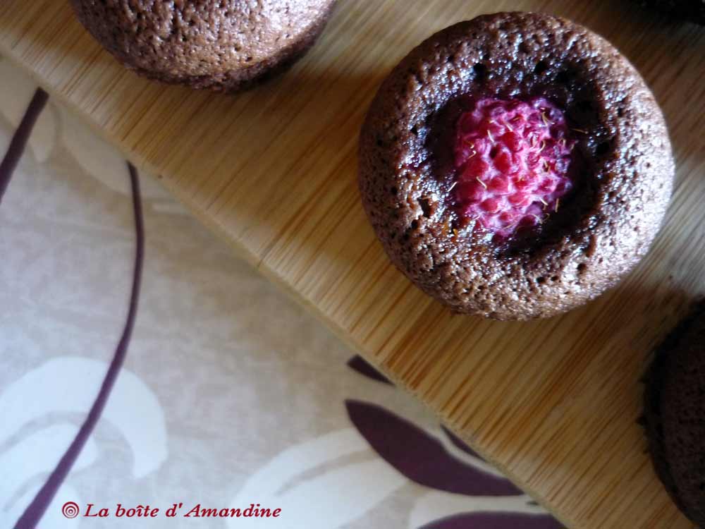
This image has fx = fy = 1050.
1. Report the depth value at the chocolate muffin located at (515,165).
That's 16.0cm.
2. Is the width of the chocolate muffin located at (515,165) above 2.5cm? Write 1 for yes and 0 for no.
1
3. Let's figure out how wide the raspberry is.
Just about 1.8cm.
